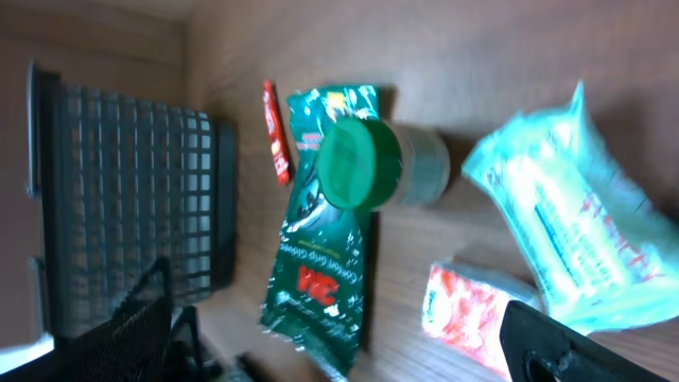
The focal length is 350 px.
In a depth visualization where nearer surfaces are drawn brighter, which would appear brighter, the packet seen at (312, 308) or the green-lidded jar?
Answer: the green-lidded jar
A shout from the camera bounces off each object. Which of the packet seen at (312, 308) or the green-lidded jar sends its echo back slower?
Answer: the packet
